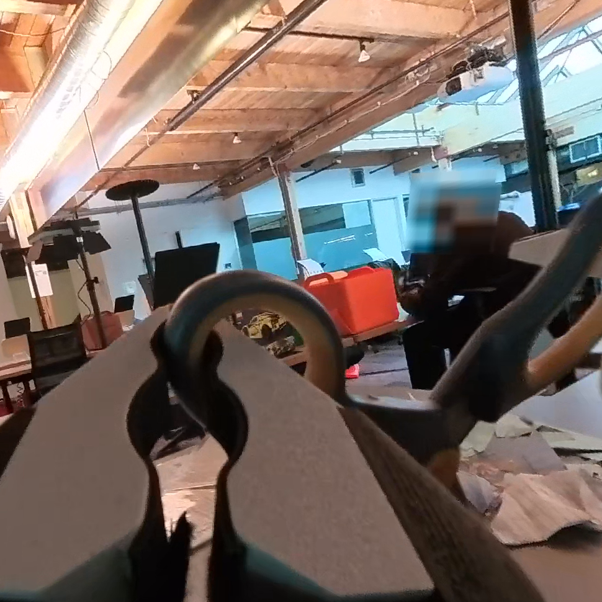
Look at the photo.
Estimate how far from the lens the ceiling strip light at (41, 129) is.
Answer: Approx. 4.057 metres
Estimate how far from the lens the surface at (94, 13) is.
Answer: Approx. 2.853 metres
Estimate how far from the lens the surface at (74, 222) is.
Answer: Approx. 1.629 metres
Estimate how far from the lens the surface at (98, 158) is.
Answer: Approx. 4.540 metres
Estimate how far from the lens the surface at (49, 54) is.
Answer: Approx. 4.343 metres
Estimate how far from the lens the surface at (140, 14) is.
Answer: Approx. 3.168 metres
